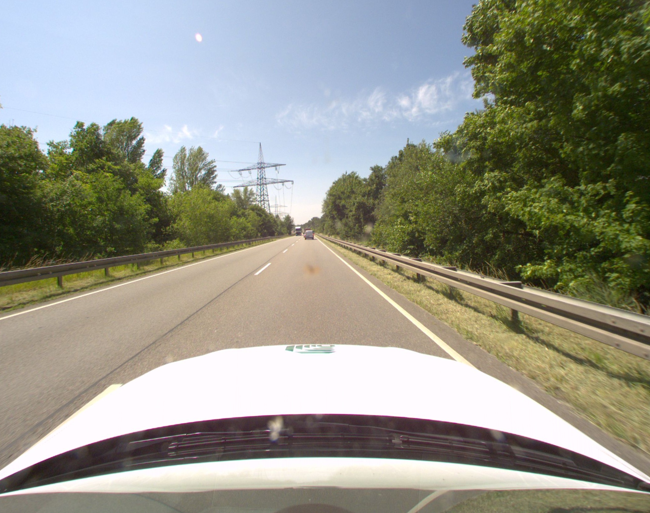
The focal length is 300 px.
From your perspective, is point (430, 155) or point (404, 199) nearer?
point (430, 155)

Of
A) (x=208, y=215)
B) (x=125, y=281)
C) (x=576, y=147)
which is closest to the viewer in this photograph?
(x=576, y=147)

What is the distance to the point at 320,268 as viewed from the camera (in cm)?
1255

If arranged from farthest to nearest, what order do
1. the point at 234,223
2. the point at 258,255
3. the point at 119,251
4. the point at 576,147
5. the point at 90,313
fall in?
1. the point at 234,223
2. the point at 258,255
3. the point at 119,251
4. the point at 576,147
5. the point at 90,313

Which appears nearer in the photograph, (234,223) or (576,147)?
(576,147)

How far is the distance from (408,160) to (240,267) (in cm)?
1766

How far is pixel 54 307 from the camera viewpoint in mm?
6238

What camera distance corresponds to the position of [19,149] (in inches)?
465

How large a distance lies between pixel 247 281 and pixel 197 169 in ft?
174

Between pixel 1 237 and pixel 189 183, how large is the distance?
170 ft

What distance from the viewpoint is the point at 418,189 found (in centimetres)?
1673

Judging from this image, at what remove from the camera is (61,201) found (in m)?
13.5

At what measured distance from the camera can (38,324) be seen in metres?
5.02

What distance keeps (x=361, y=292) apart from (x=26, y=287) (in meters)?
10.2

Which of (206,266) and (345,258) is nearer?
(206,266)

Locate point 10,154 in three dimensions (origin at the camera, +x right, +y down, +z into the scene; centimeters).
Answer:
(-1282, -408, 1128)

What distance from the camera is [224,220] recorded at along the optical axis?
122 ft

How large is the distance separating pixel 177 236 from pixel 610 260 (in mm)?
29002

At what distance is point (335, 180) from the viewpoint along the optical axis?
221ft

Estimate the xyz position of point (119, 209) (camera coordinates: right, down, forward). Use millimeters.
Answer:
(-11447, -2561, 16046)

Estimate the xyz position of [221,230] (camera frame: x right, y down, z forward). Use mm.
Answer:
(-12761, -3178, 36542)

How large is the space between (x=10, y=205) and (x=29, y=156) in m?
2.33

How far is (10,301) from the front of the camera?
22.7 ft
